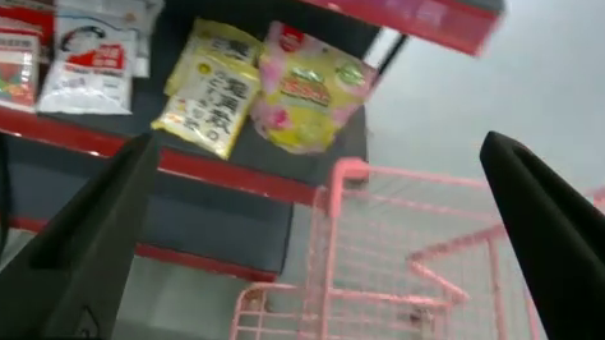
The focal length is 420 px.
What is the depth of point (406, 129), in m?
1.529
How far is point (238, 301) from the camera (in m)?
0.987
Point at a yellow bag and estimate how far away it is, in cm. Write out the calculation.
Position in the image: (213, 97)
Edges: (180, 87), (245, 116)
Size in pixels = √((245 − 180)² + (116 − 87)²) = 71 px
Actual size ≈ 12.1 cm
Depth = focal length × actual size ÷ size in pixels = 420 × 12.1 ÷ 71 = 71.6 cm
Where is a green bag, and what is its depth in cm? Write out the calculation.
Position in the image: (306, 91)
Edges: (261, 74), (347, 118)
Size in pixels = √((347 − 261)² + (118 − 74)²) = 97 px
Actual size ≈ 15.2 cm
Depth = focal length × actual size ÷ size in pixels = 420 × 15.2 ÷ 97 = 65.8 cm
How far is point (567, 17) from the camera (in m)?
2.086
